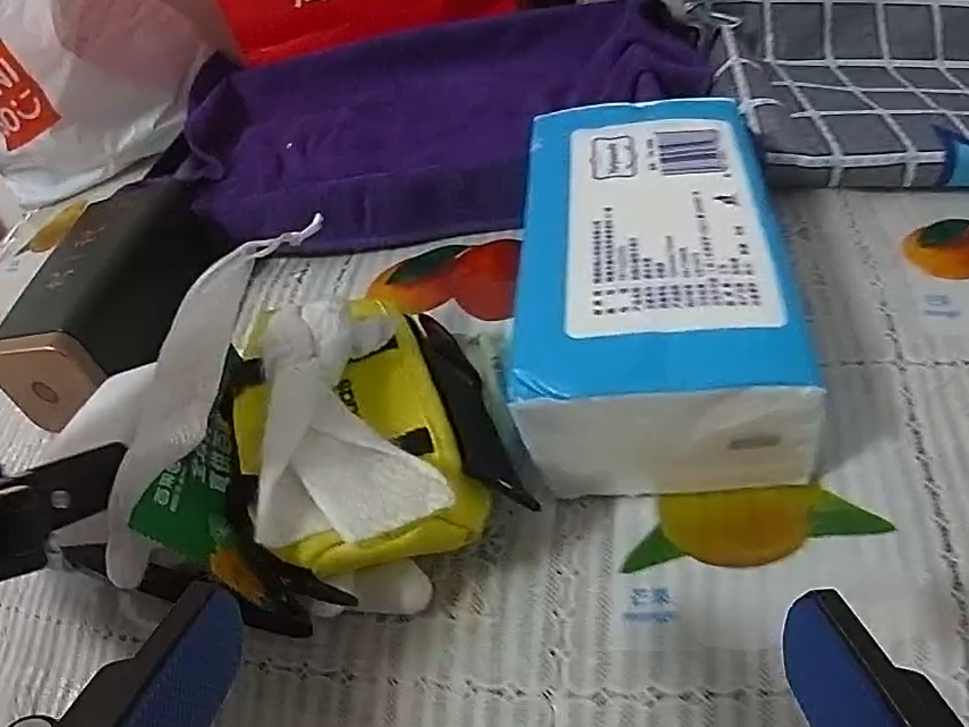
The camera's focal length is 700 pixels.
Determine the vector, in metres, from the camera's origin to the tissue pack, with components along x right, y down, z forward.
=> (0.041, -0.009, 0.186)
